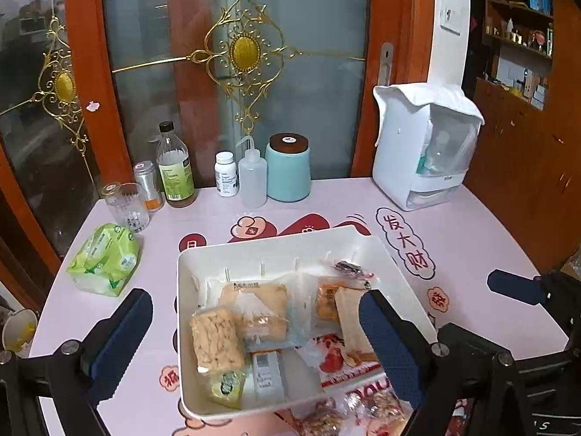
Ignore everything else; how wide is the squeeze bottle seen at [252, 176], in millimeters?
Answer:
~61 millimeters
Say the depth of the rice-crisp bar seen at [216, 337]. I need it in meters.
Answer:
~0.307 meters
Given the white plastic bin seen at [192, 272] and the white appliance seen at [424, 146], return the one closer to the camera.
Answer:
the white plastic bin
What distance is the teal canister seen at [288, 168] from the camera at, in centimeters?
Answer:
~55.4 centimeters
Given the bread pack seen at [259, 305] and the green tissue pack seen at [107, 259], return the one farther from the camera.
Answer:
the green tissue pack
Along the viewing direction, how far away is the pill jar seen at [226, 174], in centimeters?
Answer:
~58.9 centimeters
